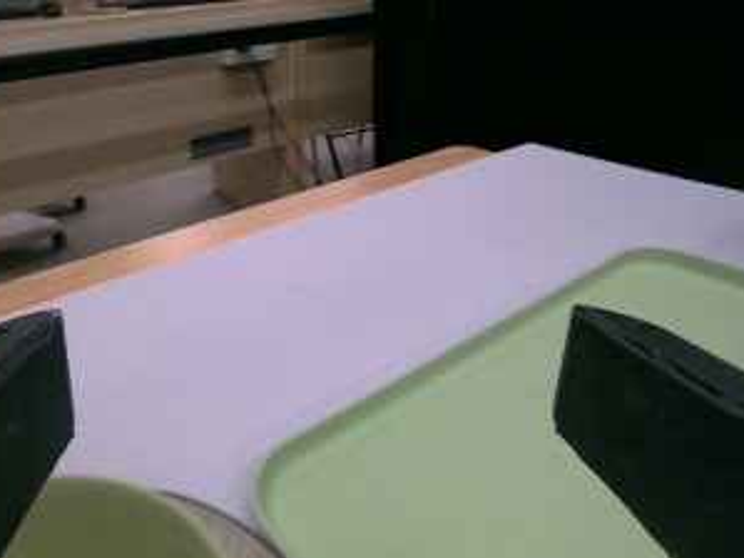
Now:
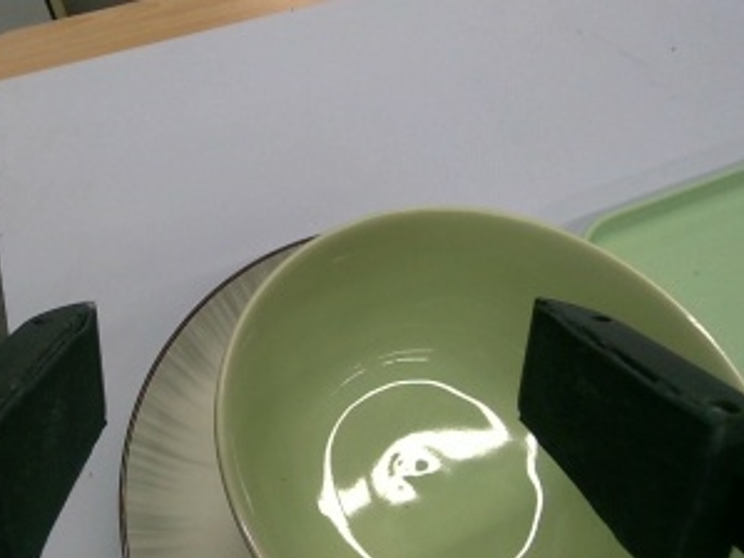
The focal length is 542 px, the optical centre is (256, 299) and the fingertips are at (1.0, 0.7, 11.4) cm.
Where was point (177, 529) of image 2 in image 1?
out of view
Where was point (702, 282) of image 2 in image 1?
[372, 488]
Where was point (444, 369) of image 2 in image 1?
out of view
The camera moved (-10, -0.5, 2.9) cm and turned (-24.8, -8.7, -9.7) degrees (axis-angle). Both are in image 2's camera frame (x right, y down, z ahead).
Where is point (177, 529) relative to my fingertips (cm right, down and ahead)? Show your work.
Same point in image 1: out of view, so can't triangulate
Estimated depth ≈ 16.2 cm
Right of the camera = (x - centre x) * depth / focal length = (177 - 256) * 16.2 / 542 = -2.4 cm
Down from the camera = (y - centre y) * depth / focal length = (529 - 299) * 16.2 / 542 = 6.9 cm
From the fingertips = (right, down, depth) - fingertips = (-2.4, 6.9, 16.2) - (1.0, 0.7, 11.4) = (-3.4, 6.2, 4.8) cm
Between the fingers? no
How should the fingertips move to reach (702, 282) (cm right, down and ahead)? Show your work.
Same point in image 1: (372, 488)
Lens distortion: small
With the camera's turn undone = (372, 488) rotated by (24.8, 8.7, 9.7) degrees = (439, 273)
Disparity in x = 439 - 702 = -263 px
Pixels from centre = 439 - 256 = 183 px
Depth = (focal length * move right - pixels from centre * move ahead) / disparity = (542 * (-10) - 183 * 2.9) / (-263) = (-5420 - 530.7) / (-263) = -5950.7 / (-263) = 22.6 cm
Right of the camera ≈ 18.8 cm
Down from the camera ≈ -0.7 cm
From the fingertips = (right, down, depth) - fingertips = (18.8, -0.7, 22.6) - (1.0, 0.7, 11.4) = (17.8, -1.4, 11.2) cm
Between the fingers? no
